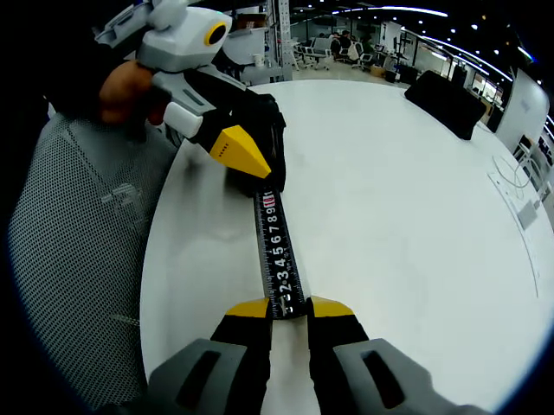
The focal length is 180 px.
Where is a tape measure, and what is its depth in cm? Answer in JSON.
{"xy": [280, 271], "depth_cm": 12.5}
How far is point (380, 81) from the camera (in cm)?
268.2
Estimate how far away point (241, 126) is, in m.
0.139
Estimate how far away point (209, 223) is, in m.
0.169
